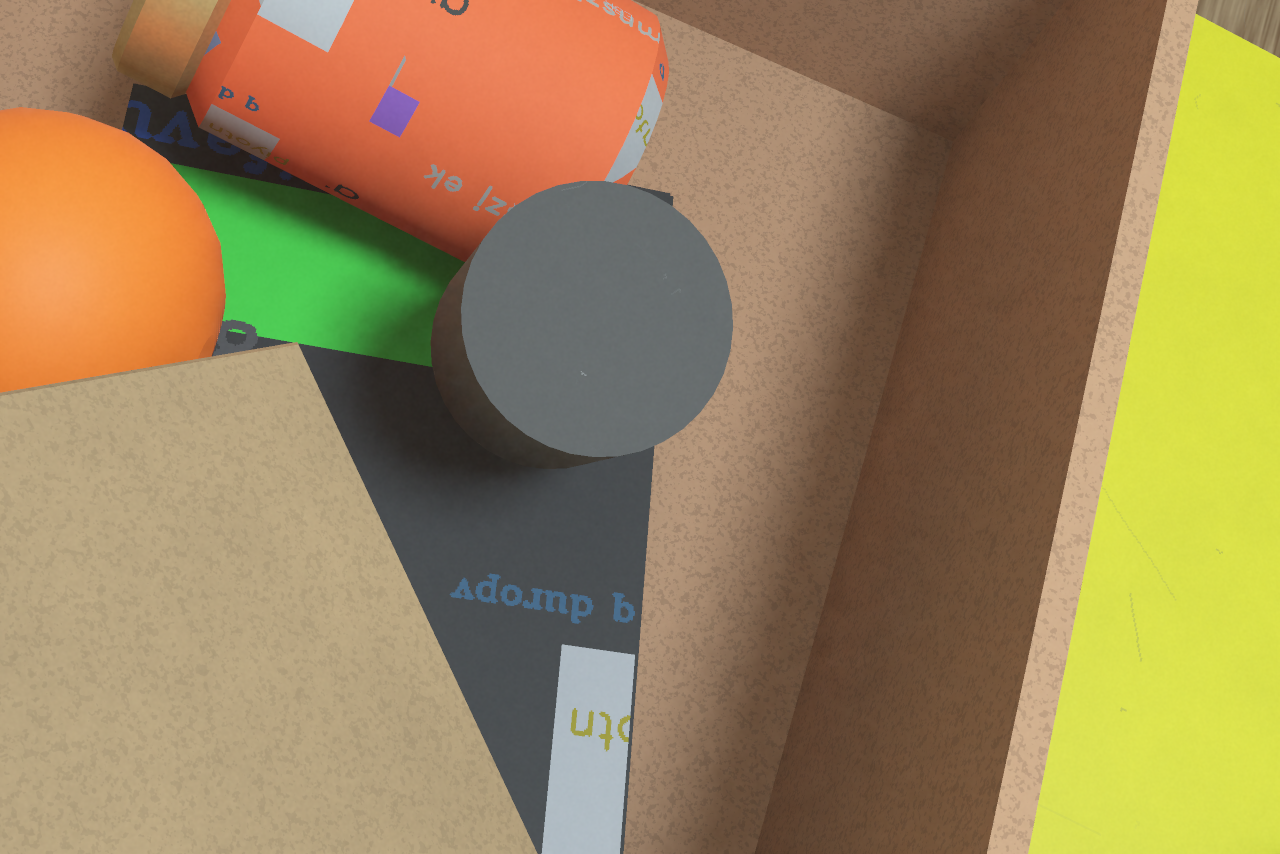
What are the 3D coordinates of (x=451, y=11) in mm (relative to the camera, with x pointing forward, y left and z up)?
(294, 35, 77)

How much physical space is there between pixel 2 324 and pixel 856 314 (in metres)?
0.207

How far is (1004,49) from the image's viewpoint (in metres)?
0.385

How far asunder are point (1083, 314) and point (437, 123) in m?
0.123

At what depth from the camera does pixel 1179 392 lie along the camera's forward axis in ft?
1.351

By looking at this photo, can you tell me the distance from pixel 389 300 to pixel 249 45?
0.075 meters

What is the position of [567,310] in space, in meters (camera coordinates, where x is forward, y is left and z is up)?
(0.266, 0.012, 0.020)

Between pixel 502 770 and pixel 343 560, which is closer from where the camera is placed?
pixel 343 560

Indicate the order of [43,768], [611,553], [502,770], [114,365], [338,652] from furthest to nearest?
[611,553] > [502,770] > [114,365] > [338,652] > [43,768]

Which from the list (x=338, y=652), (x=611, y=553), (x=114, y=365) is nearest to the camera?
(x=338, y=652)

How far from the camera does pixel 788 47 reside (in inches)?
16.08

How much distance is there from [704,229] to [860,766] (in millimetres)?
151

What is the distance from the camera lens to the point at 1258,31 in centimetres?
146.7

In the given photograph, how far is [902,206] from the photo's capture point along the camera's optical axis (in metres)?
0.408

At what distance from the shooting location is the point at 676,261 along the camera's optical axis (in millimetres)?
271

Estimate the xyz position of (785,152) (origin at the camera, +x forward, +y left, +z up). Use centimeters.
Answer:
(40.5, -3.7, 7.0)

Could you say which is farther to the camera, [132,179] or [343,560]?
[132,179]

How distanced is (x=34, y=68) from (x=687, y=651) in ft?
0.651

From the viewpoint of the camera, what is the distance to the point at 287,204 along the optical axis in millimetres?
350

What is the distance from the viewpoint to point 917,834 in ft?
0.820

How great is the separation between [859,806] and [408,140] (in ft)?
0.487

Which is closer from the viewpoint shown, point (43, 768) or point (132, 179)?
point (43, 768)

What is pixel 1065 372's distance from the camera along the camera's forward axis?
0.881ft
